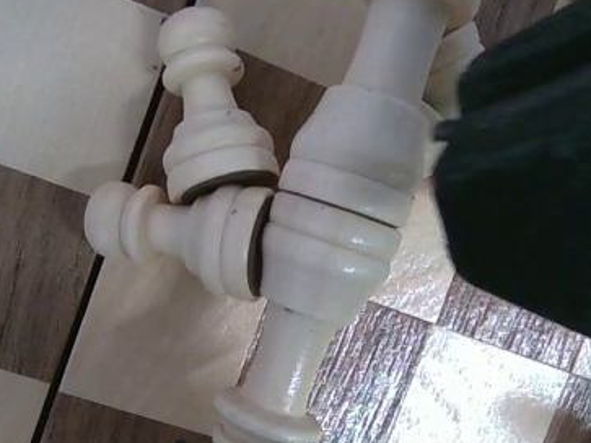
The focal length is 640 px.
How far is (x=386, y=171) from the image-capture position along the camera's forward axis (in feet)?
0.256

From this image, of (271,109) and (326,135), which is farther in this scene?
(271,109)

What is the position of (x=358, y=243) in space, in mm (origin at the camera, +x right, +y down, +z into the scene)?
(8, 3, 78)

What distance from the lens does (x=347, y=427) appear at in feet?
0.364

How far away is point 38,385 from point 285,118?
0.059 metres

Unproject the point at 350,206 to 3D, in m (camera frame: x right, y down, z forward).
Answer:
(0.006, -0.002, 0.078)

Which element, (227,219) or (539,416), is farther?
(539,416)

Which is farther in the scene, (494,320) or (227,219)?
(494,320)

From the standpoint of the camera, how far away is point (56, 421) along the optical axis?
0.322ft

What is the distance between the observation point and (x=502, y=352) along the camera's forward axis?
118 millimetres

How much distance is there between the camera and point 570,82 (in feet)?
0.164

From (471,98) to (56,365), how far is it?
0.241ft

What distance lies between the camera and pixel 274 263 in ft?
0.266

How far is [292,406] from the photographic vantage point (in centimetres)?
8.2

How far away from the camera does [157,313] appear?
10.2 cm

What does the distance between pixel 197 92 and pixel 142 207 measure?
0.018 m

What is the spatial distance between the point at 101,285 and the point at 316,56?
5.1 centimetres

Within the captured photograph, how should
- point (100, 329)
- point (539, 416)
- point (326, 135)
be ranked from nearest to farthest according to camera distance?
point (326, 135)
point (100, 329)
point (539, 416)

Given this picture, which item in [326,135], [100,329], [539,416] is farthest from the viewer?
[539,416]

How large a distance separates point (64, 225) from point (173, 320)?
0.023 meters

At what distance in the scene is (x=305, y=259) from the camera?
0.079 meters

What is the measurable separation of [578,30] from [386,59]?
27 mm

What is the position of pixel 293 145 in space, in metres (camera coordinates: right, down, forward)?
(0.000, -0.009, 0.082)
